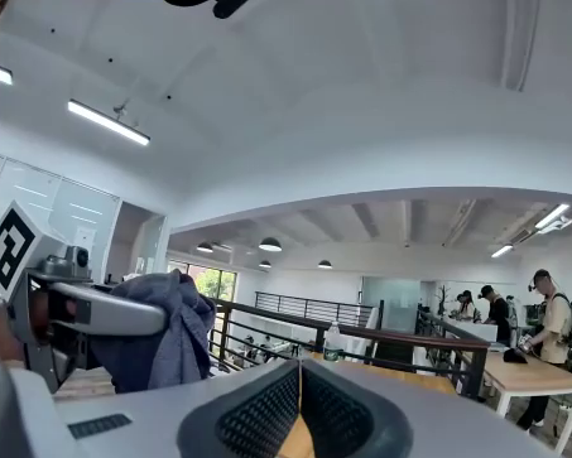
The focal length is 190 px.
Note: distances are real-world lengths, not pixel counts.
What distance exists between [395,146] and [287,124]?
158.3 centimetres

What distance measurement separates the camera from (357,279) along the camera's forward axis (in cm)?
577.8

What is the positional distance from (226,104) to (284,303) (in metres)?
6.119

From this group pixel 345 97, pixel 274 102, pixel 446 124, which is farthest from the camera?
pixel 274 102

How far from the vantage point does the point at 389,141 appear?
164.7 cm

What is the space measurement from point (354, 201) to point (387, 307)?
16.778 feet

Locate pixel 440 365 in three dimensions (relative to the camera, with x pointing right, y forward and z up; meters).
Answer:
(2.163, 1.724, -1.834)

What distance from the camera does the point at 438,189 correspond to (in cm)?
123.8

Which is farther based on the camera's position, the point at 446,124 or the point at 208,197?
the point at 208,197

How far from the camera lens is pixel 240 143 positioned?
3123 mm

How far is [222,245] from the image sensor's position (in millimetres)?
6131

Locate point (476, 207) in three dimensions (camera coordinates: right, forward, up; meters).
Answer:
(3.798, 2.834, 0.622)

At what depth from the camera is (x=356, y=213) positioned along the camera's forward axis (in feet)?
15.474

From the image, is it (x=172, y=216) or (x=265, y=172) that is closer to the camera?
(x=265, y=172)

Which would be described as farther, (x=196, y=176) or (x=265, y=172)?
(x=196, y=176)

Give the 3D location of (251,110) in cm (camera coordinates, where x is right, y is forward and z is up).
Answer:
(-50.6, 263.1, 172.8)

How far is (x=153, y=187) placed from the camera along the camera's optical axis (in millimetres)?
3236

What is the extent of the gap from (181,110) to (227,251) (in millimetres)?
4388

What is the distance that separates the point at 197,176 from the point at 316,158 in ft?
8.367

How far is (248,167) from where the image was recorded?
271.3cm

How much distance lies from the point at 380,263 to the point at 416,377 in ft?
17.366

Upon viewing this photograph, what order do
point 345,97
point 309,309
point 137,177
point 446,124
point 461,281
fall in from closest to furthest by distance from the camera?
point 446,124 < point 345,97 < point 137,177 < point 461,281 < point 309,309

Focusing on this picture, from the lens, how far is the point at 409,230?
4.791m
